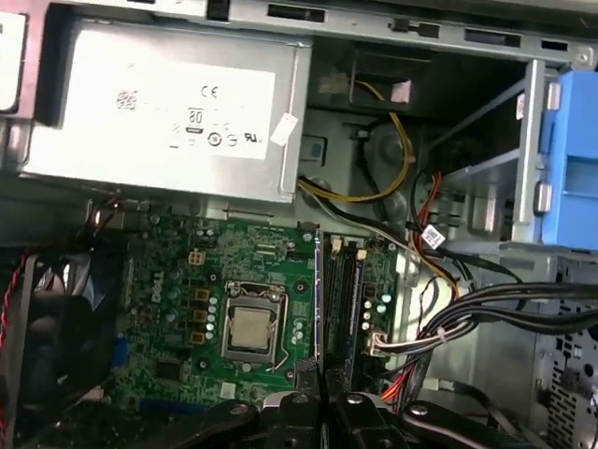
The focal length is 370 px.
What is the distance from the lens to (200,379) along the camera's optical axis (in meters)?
0.31

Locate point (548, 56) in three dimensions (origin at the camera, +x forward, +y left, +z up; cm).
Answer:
(17.2, -11.8, 8.1)

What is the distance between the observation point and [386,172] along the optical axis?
33.0cm

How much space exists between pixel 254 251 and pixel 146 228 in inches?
3.73

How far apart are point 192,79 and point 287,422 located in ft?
0.51

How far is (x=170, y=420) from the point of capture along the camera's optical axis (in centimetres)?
28.5

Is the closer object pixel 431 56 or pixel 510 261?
pixel 431 56

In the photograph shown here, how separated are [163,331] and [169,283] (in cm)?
4.1

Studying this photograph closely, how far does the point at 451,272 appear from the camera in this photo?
0.33 metres

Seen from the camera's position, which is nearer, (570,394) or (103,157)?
(103,157)

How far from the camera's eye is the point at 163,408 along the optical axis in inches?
11.99

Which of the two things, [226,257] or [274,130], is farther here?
[226,257]

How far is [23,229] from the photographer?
195 mm

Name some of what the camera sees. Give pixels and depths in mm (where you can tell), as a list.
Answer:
- ram [319,299]
- processor socket [249,330]: 309 mm
- power supply [159,104]: 178 mm

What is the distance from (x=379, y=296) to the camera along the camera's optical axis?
314 mm

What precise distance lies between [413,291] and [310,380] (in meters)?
0.22

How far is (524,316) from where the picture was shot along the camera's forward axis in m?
0.22

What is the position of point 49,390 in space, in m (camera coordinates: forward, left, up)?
(0.200, 0.135, -0.088)
